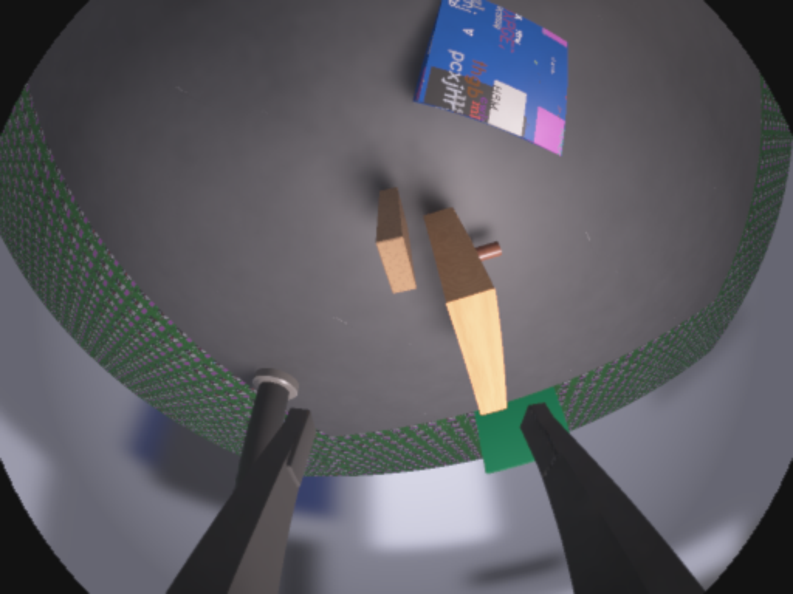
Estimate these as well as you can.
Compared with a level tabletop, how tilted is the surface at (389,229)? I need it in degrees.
90 degrees

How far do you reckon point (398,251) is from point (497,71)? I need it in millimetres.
160 millimetres

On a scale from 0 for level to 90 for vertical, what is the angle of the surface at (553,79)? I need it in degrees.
23 degrees

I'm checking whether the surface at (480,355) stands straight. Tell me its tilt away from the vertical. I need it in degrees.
90 degrees

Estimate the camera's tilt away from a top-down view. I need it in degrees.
41 degrees

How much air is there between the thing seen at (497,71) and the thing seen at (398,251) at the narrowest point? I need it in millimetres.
81 millimetres

